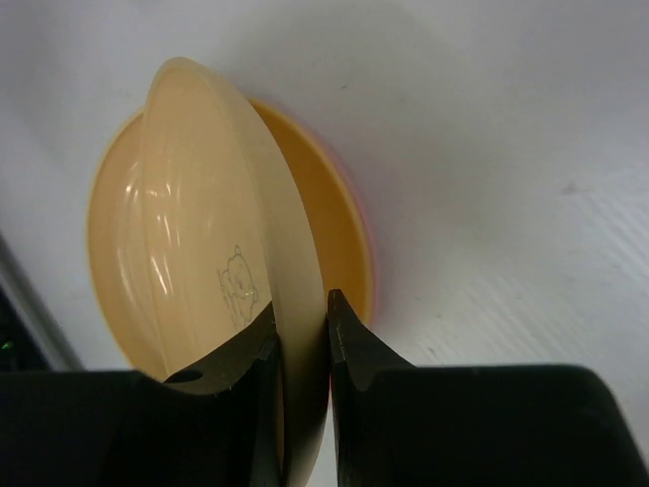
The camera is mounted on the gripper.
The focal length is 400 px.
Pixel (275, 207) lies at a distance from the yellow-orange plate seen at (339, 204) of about 0.093 m.
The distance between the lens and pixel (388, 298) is 0.218 m.
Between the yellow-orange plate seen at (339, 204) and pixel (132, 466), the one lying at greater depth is the yellow-orange plate seen at (339, 204).
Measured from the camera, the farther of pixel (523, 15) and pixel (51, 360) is pixel (51, 360).
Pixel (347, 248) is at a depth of 0.206 m.
